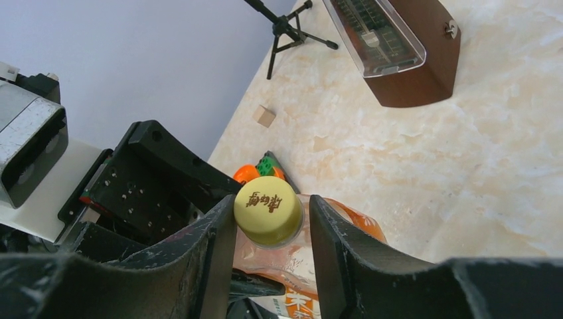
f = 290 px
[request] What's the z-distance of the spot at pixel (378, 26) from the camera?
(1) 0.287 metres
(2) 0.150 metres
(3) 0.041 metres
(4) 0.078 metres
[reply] (1) 0.287 metres
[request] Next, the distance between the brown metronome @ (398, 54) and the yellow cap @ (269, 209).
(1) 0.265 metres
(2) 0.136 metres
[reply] (1) 0.265 metres
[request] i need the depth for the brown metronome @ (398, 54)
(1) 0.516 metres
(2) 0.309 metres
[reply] (2) 0.309 metres
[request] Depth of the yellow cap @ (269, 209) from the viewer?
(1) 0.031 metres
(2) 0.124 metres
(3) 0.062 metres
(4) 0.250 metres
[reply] (2) 0.124 metres
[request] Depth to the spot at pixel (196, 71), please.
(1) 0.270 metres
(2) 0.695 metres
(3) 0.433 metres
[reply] (2) 0.695 metres
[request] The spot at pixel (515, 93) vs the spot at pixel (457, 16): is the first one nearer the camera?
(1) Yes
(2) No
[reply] (1) Yes
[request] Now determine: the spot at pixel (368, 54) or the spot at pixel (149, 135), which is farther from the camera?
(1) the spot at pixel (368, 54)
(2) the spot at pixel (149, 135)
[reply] (1) the spot at pixel (368, 54)
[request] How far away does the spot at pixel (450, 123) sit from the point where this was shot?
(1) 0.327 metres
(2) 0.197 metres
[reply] (1) 0.327 metres
